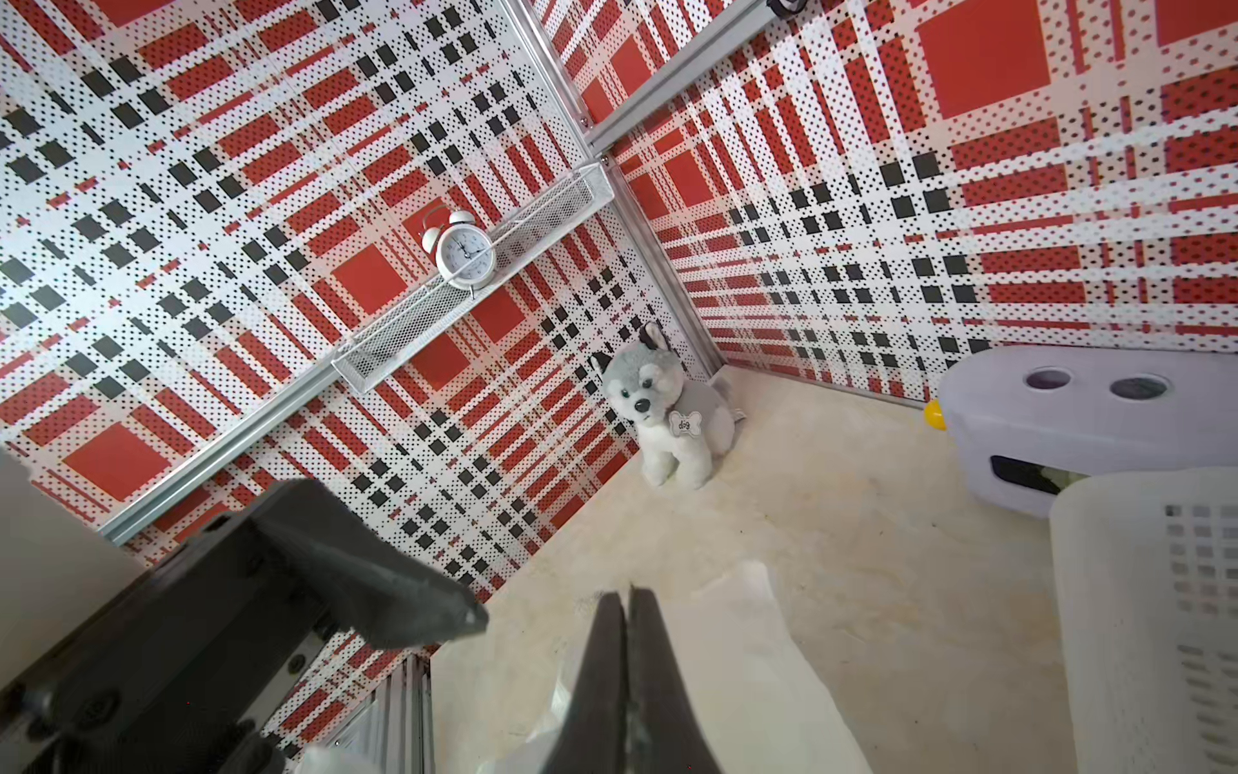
Camera's view: is rightward or leftward the way to push the clock so it ends up touching the bone-shaped tag at column 685, row 426?
Rightward.
Ranking the objects by how close they appear to the image's bottom edge, closest first, does the bone-shaped tag at column 685, row 426 rank above the clock?
Yes.
For a vector drawn from the clock to the bone-shaped tag at column 685, row 426 in image coordinates, does its horizontal component point left or right?
Right.
Rotating the picture 90 degrees counterclockwise, which would sit farther left, the bone-shaped tag at column 685, row 426 or the clock?
The clock.
